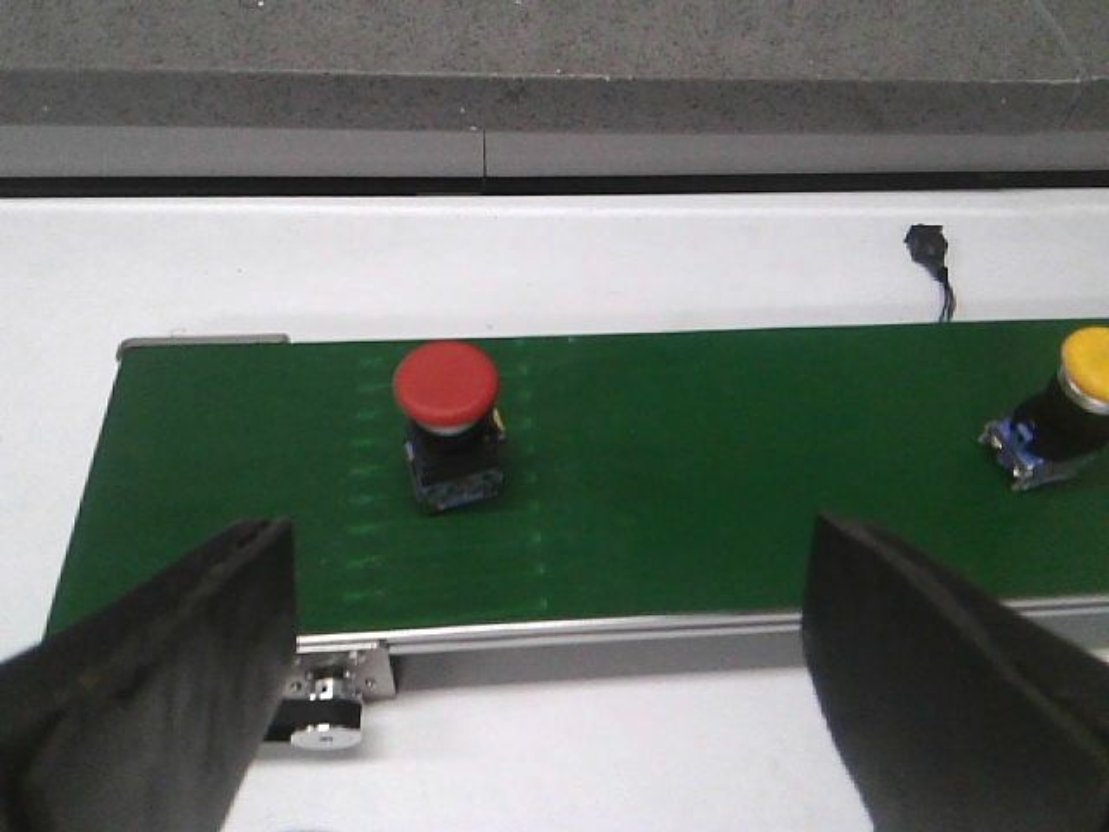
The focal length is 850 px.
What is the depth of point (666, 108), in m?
0.525
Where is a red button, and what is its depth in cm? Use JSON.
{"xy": [444, 385], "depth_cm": 31.0}
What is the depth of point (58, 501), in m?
0.427
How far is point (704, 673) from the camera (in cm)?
39.2
